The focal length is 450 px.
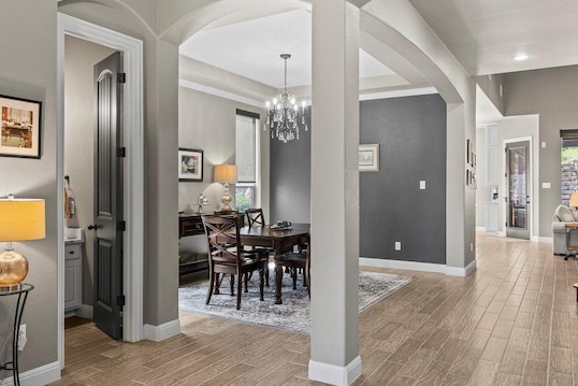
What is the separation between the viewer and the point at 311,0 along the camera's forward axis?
2978 mm

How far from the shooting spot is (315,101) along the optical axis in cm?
298

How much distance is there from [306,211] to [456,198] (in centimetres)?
255

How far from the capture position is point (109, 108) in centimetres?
379

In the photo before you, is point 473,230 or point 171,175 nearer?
point 171,175

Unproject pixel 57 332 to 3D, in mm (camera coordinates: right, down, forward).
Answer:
(-1521, 917, 3003)

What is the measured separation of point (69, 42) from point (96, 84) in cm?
78

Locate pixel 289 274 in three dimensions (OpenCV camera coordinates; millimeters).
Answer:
(8, 1159, 6474)

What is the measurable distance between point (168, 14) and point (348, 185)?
206 cm

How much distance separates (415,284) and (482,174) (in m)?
7.07

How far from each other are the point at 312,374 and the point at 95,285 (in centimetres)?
226

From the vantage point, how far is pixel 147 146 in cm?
369

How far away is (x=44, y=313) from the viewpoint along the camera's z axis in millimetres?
2915

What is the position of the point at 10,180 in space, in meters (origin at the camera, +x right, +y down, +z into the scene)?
(-1.65, -0.08, 2.70)

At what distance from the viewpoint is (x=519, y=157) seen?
1073cm

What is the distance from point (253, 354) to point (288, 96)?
374 cm

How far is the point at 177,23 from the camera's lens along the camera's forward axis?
11.7 ft

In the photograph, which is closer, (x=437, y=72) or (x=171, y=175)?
(x=171, y=175)

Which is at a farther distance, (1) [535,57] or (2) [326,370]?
(1) [535,57]

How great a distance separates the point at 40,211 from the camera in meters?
2.51

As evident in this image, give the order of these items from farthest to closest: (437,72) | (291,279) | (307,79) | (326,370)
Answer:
(307,79) > (291,279) > (437,72) > (326,370)

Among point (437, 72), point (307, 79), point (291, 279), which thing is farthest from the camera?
point (307, 79)

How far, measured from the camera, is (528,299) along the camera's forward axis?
505 cm
